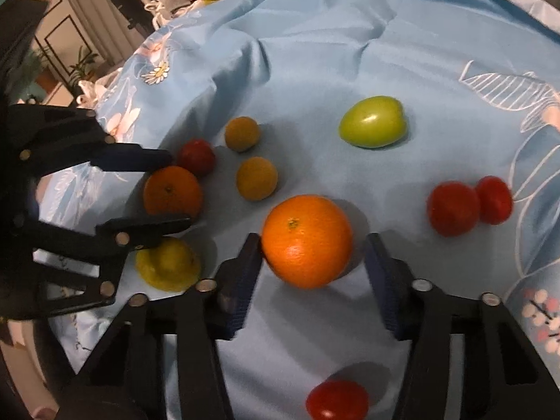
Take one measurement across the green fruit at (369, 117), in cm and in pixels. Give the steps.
Actual size ≈ 3.2 cm
Opposite edges: (365, 99), (378, 148)
Size in the image = √((378 − 365)² + (148 − 99)²) = 51 px
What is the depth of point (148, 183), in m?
0.133
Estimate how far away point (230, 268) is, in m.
0.086
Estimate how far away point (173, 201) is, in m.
0.132
